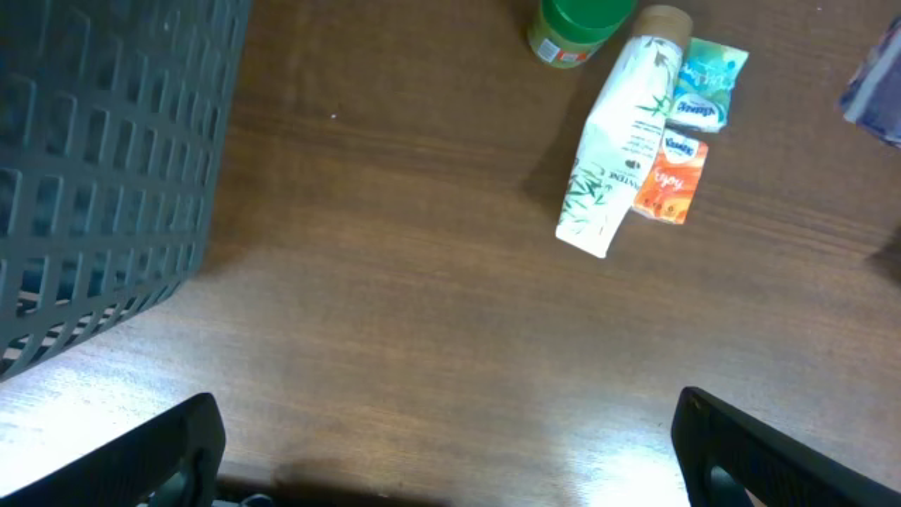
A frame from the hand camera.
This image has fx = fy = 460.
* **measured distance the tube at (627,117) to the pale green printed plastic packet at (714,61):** 10 cm.
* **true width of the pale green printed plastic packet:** 5 cm.
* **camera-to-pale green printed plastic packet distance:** 39 cm.
